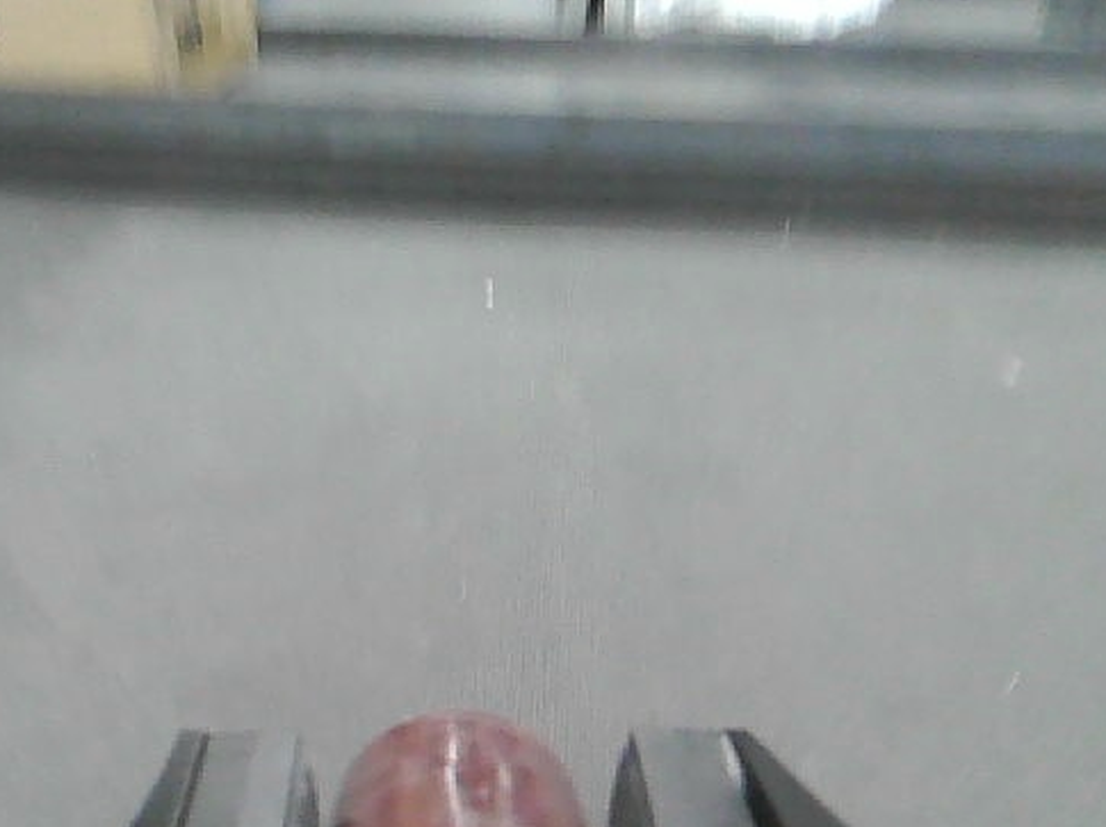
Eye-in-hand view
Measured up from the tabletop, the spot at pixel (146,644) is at 0.0 inches.
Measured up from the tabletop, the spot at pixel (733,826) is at 10.6 inches.
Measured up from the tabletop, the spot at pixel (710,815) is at 10.6 inches.
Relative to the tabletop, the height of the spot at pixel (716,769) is 10.5 inches.
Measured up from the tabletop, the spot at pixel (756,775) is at 10.5 inches.
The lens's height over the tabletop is 13.8 inches.
